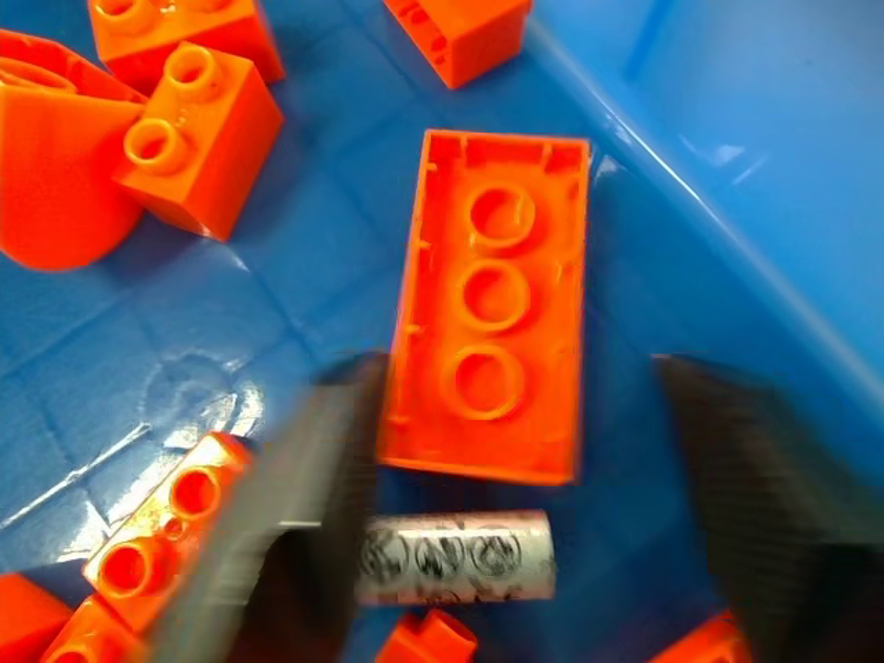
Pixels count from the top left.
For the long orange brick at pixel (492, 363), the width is 0.032 meters.
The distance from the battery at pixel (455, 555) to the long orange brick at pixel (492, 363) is 0.032 meters.
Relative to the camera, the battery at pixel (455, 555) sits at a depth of 0.089 meters.
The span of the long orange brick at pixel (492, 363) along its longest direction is 0.064 meters.
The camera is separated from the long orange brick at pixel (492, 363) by 0.095 meters.
